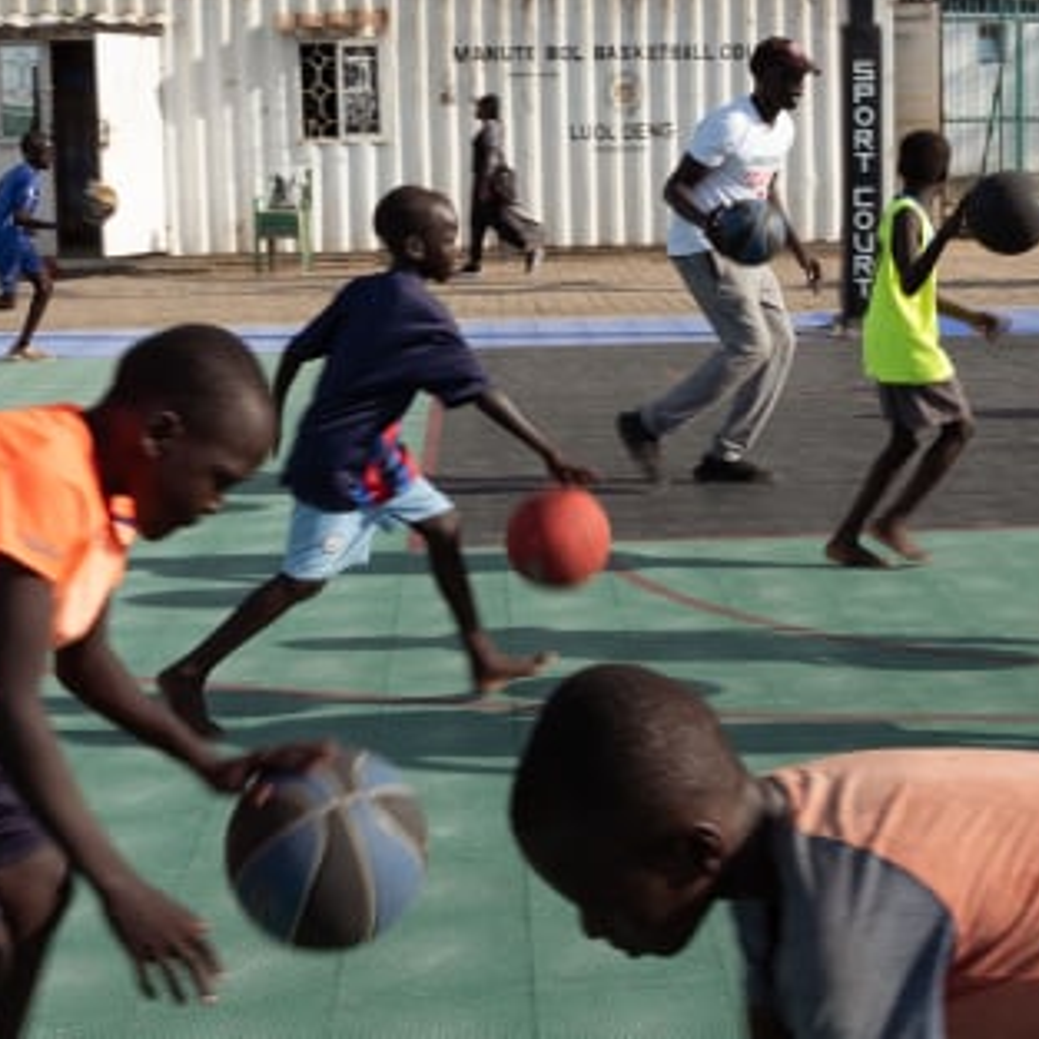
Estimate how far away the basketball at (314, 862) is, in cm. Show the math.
Edges: (337, 747), (335, 953)
True size: about 30.7 cm
Apparent size = sqrt((337 - 335)^2 + (953 - 747)^2) = 206 px
Focal length: about 2000 px
Distance = focal length * true size / apparent size = 2000 * 30.7 / 206 = 298.1 cm
